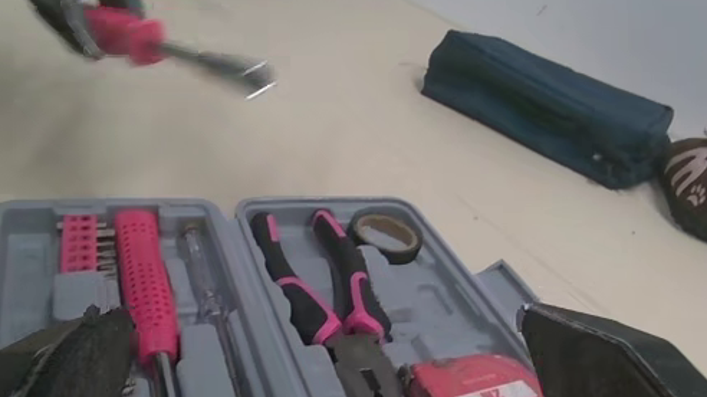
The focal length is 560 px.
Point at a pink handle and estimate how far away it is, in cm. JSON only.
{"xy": [144, 278], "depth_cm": 25.3}
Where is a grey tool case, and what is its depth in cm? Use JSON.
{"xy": [449, 312], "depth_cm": 29.1}
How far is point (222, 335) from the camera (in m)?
0.244
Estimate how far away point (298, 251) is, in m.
0.308
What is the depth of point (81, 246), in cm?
26.5
